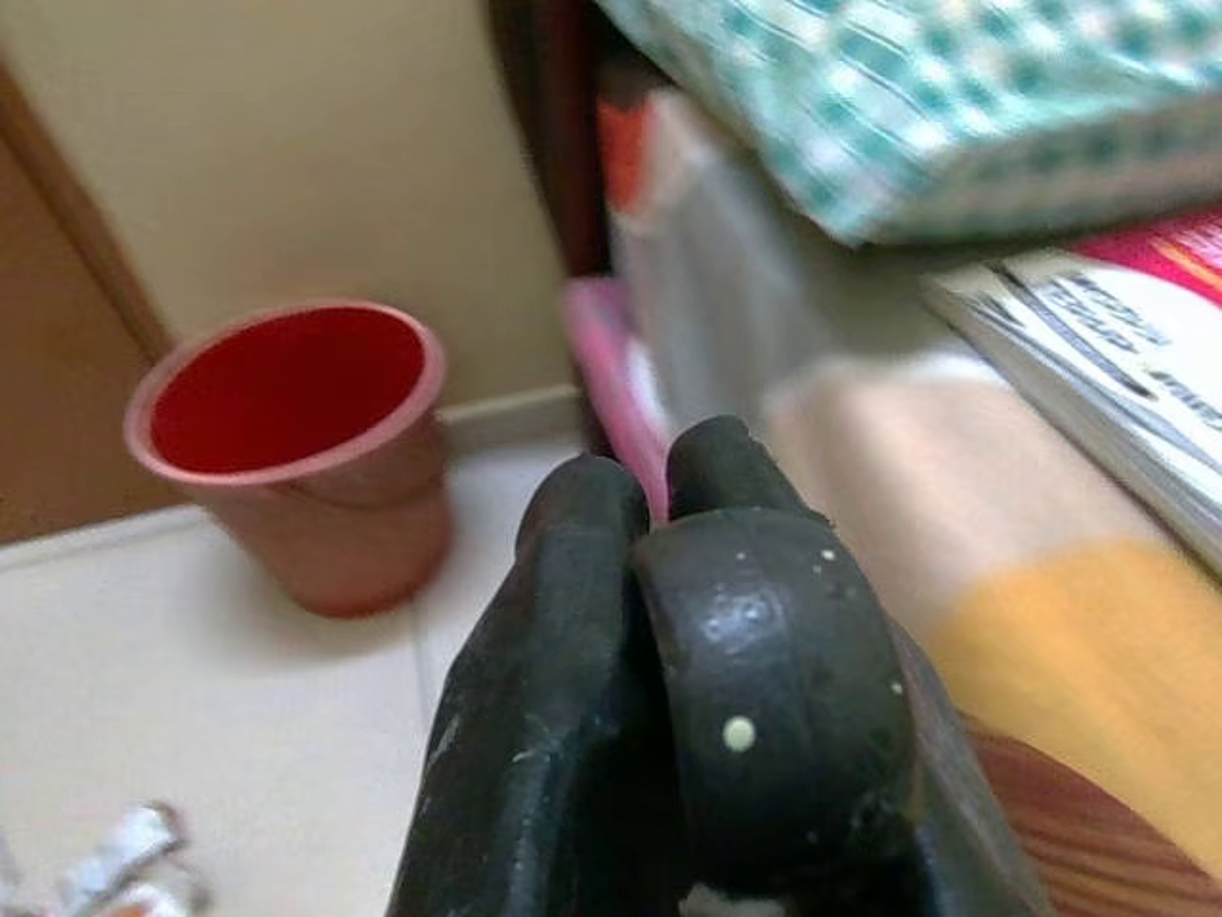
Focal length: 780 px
Prompt: I'm curious how wide the bucket is. [centimetres] Reply in plain English.
Response: In reality, the bucket is 34.0 cm wide.

Prompt: What depth would a depth sensor at the camera report for the bucket? [centimetres] Reply in plain English.
Response: In camera coordinates, the bucket has a depth of 74.6 cm.

